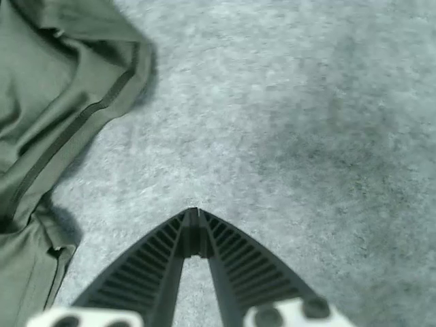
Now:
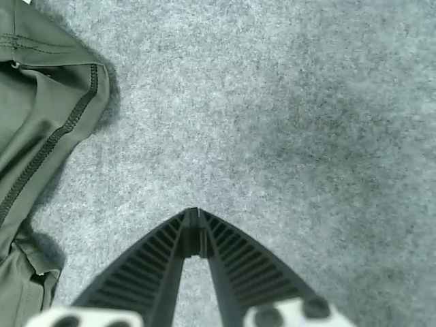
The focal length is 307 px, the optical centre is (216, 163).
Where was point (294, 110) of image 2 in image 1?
[333, 113]
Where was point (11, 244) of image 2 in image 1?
[31, 215]
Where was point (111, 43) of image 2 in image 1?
[156, 23]
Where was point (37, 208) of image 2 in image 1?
[59, 182]
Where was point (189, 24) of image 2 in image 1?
[237, 14]
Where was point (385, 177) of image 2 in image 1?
[415, 191]
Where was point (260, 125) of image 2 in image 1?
[296, 123]
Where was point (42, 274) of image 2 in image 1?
[58, 248]
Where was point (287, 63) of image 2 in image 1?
[332, 65]
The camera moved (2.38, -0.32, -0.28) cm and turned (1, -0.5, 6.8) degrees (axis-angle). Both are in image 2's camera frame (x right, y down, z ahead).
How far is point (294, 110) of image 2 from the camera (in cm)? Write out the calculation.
Match in image 1: (333, 113)
Lens distortion: small
Corrected for the turn = (333, 113) rotated by (-1, 0.5, -6.8) degrees = (329, 105)
Shift in x = 329 − 294 = 35 px
Pixels from centre = 329 − 216 = 113 px
Depth = (focal length × move right − pixels from centre × move ahead) ÷ shift = (307 × 2.38 − 113 × (-0.28)) ÷ 35 = (730.66 − (-31.64)) ÷ 35 = 762.3 ÷ 35 = 21.8 cm
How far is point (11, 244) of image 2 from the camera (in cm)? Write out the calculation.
Match in image 1: (31, 215)
Lens distortion: small
Corrected for the turn = (31, 215) rotated by (-1, 0.5, -6.8) degrees = (42, 242)
Shift in x = 42 − 11 = 31 px
Pixels from centre = 42 − 216 = -174 px
Depth = (focal length × move right − pixels from centre × move ahead) ÷ shift = (307 × 2.38 − (-174) × (-0.28)) ÷ 31 = (730.66 − 48.72) ÷ 31 = 681.94 ÷ 31 = 22.0 cm
